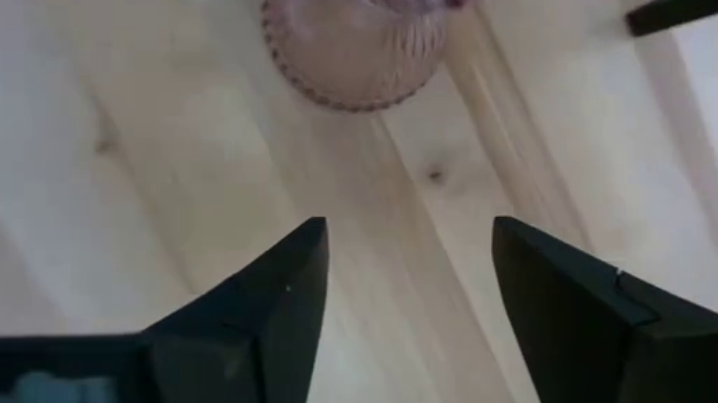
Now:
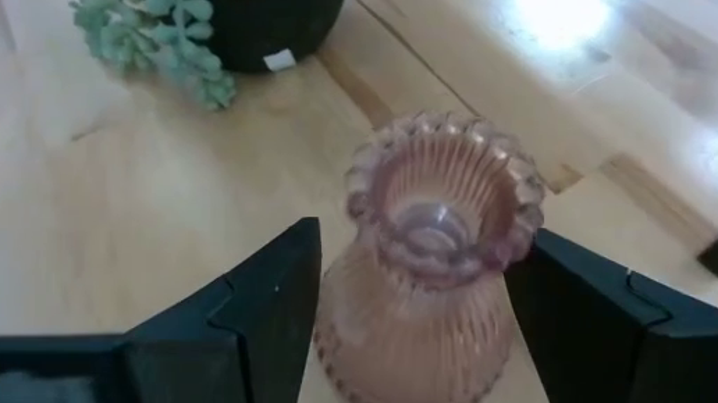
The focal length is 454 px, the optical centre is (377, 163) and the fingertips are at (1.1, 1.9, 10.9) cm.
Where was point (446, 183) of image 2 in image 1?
out of view
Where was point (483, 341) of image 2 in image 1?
[420, 57]
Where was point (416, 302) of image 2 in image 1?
[371, 15]
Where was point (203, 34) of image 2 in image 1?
out of view
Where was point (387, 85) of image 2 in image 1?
out of view
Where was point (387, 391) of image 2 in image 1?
[326, 81]
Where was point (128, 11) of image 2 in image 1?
out of view
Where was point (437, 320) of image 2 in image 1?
[386, 33]
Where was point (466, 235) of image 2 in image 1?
out of view
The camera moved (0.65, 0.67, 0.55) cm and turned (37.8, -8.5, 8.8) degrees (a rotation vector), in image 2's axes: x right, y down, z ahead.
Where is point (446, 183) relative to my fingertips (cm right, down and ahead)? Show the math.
Match in image 1: out of view, so can't triangulate
Depth: about 9.9 cm
Right of the camera = (x - centre x) * depth / focal length = (446 - 377) * 9.9 / 454 = 1.5 cm
Down from the camera = (y - centre y) * depth / focal length = (183 - 163) * 9.9 / 454 = 0.4 cm
From the fingertips = (right, down, depth) - fingertips = (1.5, 0.4, 9.9) - (1.1, 1.9, 10.9) = (0.4, -1.5, -1.0) cm
Between the fingers? maybe
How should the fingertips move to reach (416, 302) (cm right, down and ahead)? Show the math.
Match in image 1: (371, 15)
Lens distortion: small
With the camera's turn undone = (371, 15) rotated by (-37.8, 8.5, -8.8) degrees = (442, 323)
Disparity in x = 442 - 416 = 26 px
Pixels from centre = 442 - 377 = 65 px
Depth = (focal length * move right - pixels from centre * move ahead) / disparity = (454 * 0.65 - 65 * 0.55) / 26 = (295.1 - 35.75) / 26 = 259.35 / 26 = 10.0 cm
Right of the camera = (x - centre x) * depth / focal length = (416 - 377) * 10.0 / 454 = 0.9 cm
Down from the camera = (y - centre y) * depth / focal length = (302 - 163) * 10.0 / 454 = 3.1 cm
From the fingertips = (right, down, depth) - fingertips = (0.9, 3.1, 10.0) - (1.1, 1.9, 10.9) = (-0.2, 1.2, -0.9) cm
Between the fingers? yes
